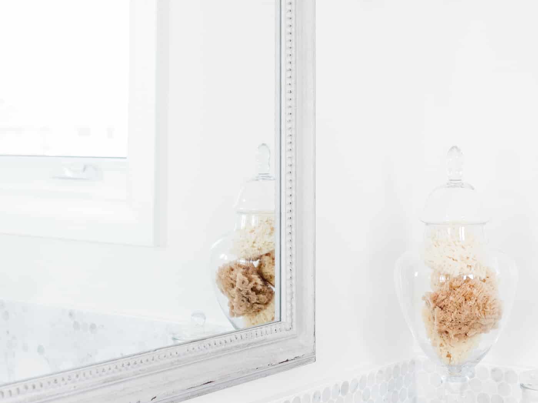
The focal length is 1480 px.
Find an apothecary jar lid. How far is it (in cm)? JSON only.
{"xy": [454, 198], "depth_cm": 201.8}
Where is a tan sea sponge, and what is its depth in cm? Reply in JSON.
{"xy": [460, 313], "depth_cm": 192.5}
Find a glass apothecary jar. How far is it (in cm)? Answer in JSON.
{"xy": [457, 303], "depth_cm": 192.5}
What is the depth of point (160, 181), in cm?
171.3
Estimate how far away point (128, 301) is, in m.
1.663
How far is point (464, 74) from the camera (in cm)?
217.3
